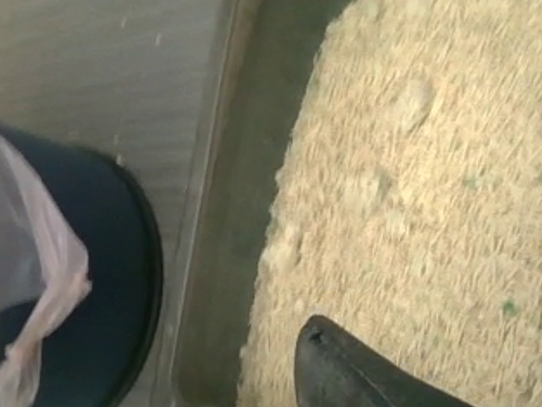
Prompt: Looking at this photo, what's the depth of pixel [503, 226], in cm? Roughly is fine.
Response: The camera is 38 cm from pixel [503, 226].

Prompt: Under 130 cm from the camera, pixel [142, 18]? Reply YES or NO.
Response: YES

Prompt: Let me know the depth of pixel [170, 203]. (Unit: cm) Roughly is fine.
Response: Roughly 53 cm from the viewpoint.

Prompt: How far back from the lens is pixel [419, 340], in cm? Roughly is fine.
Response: I'd estimate 39 cm.

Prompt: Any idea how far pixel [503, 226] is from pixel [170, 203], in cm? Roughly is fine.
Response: roughly 23 cm

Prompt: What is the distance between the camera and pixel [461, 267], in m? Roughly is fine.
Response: About 0.39 m.

